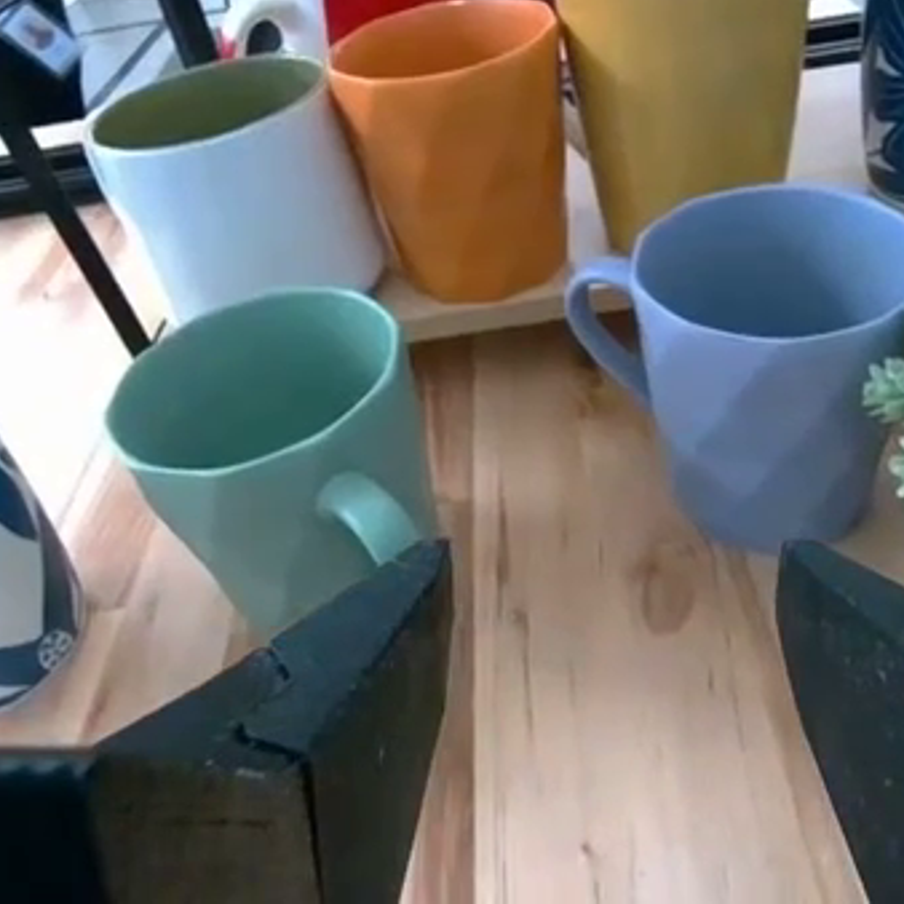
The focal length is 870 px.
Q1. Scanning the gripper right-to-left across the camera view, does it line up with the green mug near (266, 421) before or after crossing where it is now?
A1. after

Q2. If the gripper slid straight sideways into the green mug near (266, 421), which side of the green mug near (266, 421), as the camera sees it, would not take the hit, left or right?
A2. left

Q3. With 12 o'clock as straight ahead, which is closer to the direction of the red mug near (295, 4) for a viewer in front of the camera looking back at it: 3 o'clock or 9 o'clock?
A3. 3 o'clock

